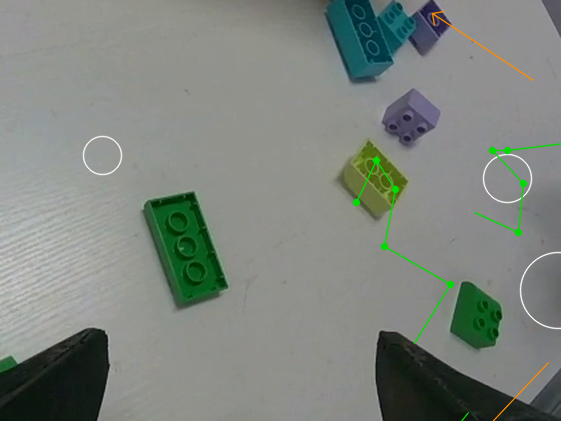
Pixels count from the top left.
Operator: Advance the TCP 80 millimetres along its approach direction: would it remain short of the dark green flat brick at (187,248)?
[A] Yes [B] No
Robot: A
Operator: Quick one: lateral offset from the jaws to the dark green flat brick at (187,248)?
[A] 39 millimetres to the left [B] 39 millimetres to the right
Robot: A
